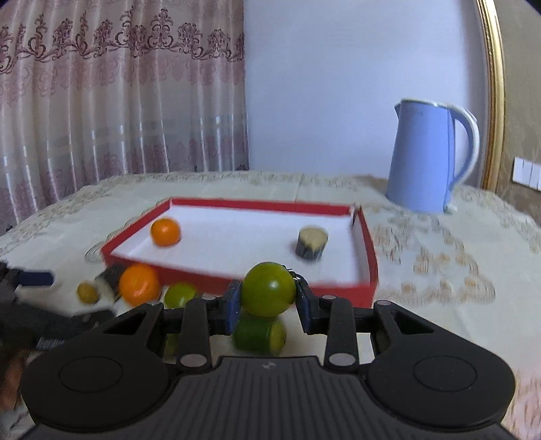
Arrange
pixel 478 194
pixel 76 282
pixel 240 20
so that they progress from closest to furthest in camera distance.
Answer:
pixel 76 282 < pixel 478 194 < pixel 240 20

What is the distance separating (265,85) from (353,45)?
0.514m

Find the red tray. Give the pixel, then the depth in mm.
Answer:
[367, 250], 273 mm

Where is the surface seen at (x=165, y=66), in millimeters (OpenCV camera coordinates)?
(-446, -689, 879)

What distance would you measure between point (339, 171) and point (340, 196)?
0.697 meters

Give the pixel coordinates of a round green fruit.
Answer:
(268,288)

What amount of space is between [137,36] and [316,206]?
3.657 ft

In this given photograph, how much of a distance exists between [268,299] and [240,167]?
1.391m

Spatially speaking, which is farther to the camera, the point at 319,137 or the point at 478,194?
the point at 319,137

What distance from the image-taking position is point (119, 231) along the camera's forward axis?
1.257 feet

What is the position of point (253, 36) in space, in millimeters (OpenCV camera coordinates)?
(-82, -1030, 1103)

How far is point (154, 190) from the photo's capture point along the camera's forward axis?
0.583 meters

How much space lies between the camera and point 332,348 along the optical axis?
62 millimetres

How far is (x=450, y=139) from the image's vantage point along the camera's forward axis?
1.259ft

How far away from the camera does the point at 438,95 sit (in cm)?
76.4

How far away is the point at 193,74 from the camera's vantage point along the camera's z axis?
1.045 metres

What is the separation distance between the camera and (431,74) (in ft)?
2.418

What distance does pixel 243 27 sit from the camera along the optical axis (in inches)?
43.68

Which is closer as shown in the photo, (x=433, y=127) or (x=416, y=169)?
(x=433, y=127)
